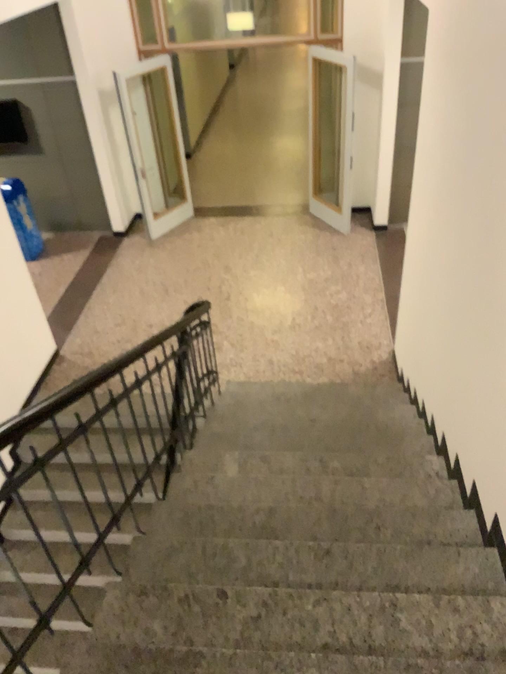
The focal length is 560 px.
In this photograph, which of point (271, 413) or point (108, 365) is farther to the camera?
point (271, 413)

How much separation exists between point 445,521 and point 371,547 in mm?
443

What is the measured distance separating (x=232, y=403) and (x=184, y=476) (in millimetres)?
1492

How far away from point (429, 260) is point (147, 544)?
2.36m

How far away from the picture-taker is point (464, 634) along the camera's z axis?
191 cm

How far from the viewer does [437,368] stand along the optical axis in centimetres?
332

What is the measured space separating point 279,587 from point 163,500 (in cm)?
95

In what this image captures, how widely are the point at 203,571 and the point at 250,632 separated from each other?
1.27ft

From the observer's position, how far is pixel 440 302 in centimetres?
325

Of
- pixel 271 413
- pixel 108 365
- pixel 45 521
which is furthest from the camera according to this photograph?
pixel 271 413

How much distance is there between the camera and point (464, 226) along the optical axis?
9.12ft

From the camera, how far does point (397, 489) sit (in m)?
3.02

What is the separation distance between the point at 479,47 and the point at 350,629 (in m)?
2.45

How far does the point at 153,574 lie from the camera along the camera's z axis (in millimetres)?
2309

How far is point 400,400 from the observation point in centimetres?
462

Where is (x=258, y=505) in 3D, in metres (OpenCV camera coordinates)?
(0.03, 0.90, 2.88)

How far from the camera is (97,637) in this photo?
189cm

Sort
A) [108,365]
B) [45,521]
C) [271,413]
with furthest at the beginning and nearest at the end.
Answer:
[271,413]
[108,365]
[45,521]

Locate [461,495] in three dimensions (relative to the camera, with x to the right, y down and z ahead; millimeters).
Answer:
(1029, 813, 2764)

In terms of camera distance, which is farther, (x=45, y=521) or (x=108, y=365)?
(x=108, y=365)

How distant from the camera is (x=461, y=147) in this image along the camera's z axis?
2803mm

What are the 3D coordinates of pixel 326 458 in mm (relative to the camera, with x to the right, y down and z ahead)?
(465, 797, 3488)

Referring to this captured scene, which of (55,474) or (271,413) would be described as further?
(271,413)
